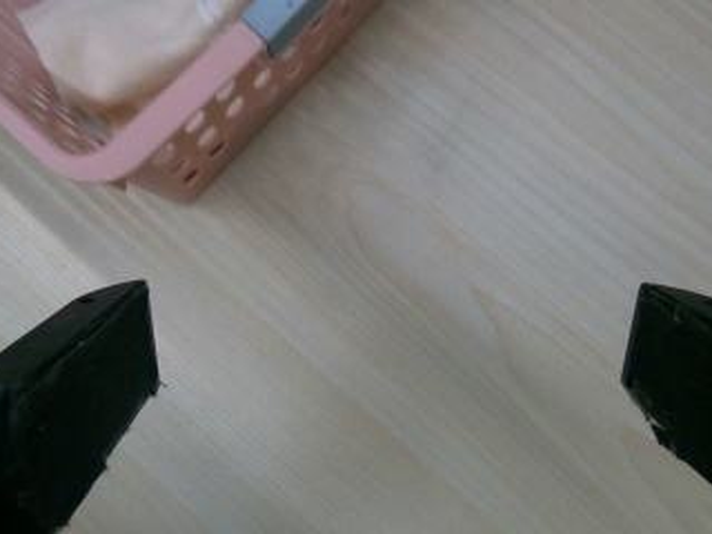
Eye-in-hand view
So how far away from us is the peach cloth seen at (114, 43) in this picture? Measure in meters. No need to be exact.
0.17
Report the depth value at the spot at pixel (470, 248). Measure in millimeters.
211
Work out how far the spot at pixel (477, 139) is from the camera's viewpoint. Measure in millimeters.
215
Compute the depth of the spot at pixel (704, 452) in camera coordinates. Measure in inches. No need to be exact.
3
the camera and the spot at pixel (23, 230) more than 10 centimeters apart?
Yes
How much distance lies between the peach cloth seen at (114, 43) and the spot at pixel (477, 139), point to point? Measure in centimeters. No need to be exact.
15
